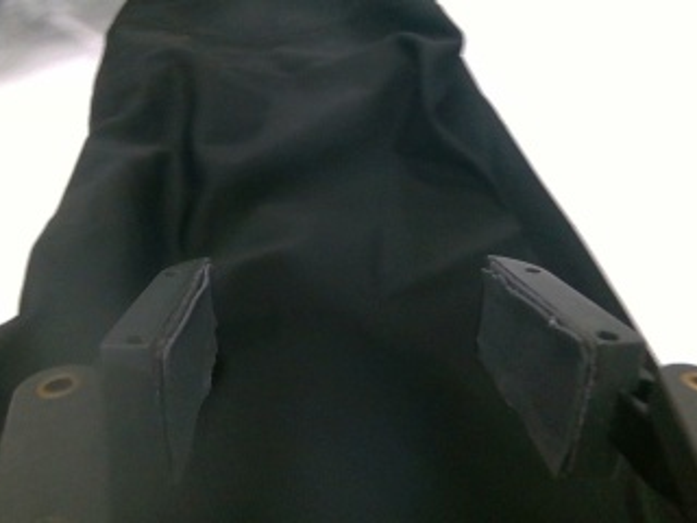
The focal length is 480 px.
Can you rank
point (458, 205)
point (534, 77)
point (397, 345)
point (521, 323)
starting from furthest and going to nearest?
1. point (534, 77)
2. point (458, 205)
3. point (397, 345)
4. point (521, 323)

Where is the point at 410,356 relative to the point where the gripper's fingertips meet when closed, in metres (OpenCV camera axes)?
(0.021, 0.023, 0.036)

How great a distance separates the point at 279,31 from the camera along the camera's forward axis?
0.26m

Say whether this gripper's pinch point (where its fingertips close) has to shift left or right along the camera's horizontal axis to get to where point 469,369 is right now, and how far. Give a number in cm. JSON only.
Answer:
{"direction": "right", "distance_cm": 3.7}

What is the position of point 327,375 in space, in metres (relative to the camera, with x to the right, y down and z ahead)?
(-0.007, 0.035, 0.147)

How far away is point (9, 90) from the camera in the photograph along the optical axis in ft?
0.79

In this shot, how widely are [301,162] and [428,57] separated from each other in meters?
0.08

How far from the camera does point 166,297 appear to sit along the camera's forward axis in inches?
3.14

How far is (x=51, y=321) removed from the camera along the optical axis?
15.7 centimetres

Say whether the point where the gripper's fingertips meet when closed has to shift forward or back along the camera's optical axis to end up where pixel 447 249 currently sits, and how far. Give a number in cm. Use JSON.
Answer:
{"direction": "forward", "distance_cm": 6.4}

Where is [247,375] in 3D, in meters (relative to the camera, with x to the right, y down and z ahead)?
(-0.033, 0.037, 0.149)

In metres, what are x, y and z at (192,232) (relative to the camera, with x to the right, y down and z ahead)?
(-0.062, -0.012, 0.184)

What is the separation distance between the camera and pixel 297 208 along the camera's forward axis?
18.7 cm

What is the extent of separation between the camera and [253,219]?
18.5cm

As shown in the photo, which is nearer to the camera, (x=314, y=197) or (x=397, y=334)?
(x=397, y=334)

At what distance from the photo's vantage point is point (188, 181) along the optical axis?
7.76 inches

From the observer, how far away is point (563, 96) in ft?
0.73

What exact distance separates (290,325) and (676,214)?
149 mm

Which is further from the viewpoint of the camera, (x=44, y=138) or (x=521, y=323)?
(x=44, y=138)

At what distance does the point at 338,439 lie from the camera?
0.13 m

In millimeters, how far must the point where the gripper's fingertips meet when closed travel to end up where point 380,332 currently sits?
49

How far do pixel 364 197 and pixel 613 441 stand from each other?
0.438 ft

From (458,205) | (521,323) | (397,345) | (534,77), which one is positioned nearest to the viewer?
(521,323)

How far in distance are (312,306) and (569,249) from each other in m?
0.09

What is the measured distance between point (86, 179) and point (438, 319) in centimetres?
16.0

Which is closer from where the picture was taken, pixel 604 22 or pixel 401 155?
pixel 401 155

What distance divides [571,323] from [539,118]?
166mm
